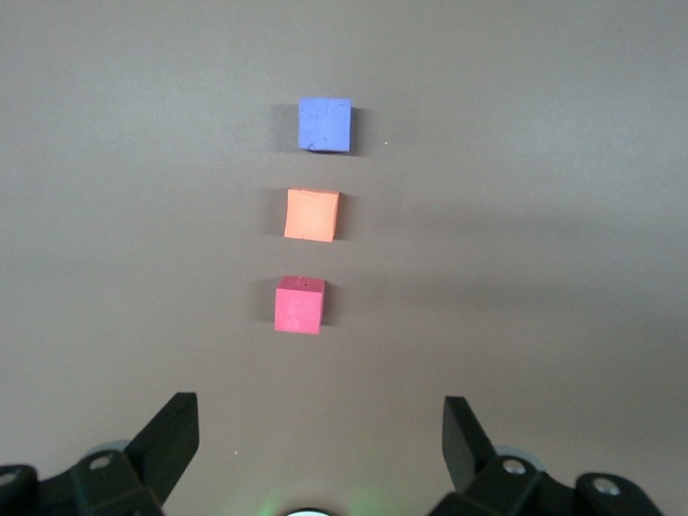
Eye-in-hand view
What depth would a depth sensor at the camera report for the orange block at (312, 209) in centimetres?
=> 51.4 centimeters
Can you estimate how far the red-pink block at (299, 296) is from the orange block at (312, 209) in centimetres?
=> 11.6 centimeters
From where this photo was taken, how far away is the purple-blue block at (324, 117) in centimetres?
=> 49.2 centimeters
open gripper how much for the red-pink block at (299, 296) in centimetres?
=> 6.2 centimeters
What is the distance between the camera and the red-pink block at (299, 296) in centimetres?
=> 54.5 centimeters
